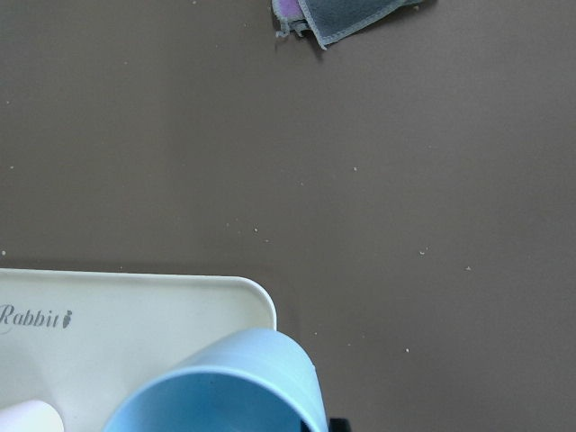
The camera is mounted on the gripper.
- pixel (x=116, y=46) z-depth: 374 millimeters
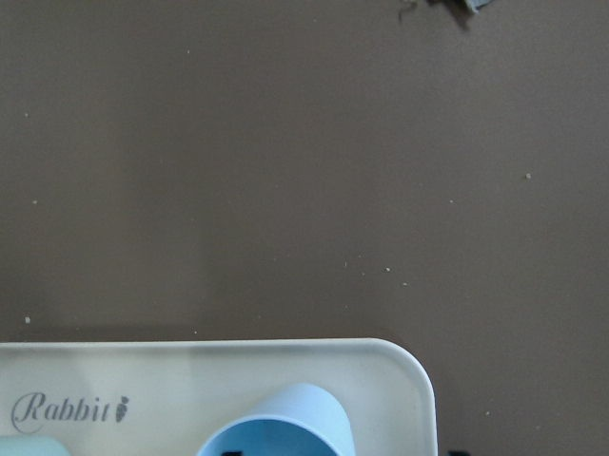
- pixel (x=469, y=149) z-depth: 258 millimeters
